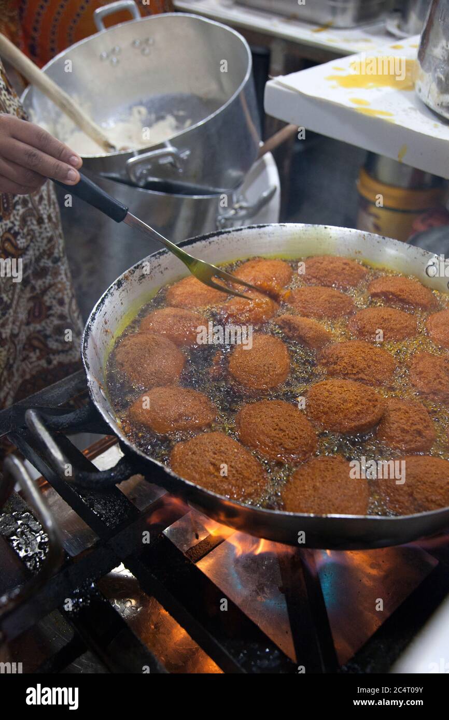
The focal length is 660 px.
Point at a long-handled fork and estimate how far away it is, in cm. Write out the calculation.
Location: (132, 221)
Opposite edges: (55, 181), (248, 297)
Apparent size = sqrt((248 - 55)**2 + (297 - 181)**2) = 225 px
True size ~ 23.3 cm
Depth = focal length * true size / apparent size = 660 * 23.3 / 225 = 68.3 cm
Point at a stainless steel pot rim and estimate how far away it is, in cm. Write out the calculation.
Location: (156, 18)
Opposite edges: (44, 70), (251, 66)
Apparent size = sqrt((251 - 44)**2 + (70 - 66)**2) = 207 px
True size ~ 34.3 cm
Depth = focal length * true size / apparent size = 660 * 34.3 / 207 = 109.4 cm
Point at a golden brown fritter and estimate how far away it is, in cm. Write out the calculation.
Location: (220, 466)
Opposite edges: (173, 447), (265, 486)
Apparent size = sqrt((265 - 173)**2 + (486 - 447)**2) = 100 px
True size ~ 9.1 cm
Depth = focal length * true size / apparent size = 660 * 9.1 / 100 = 60.1 cm
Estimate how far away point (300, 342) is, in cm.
71.0
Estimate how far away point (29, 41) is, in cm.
135.2
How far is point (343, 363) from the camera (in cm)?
68.0
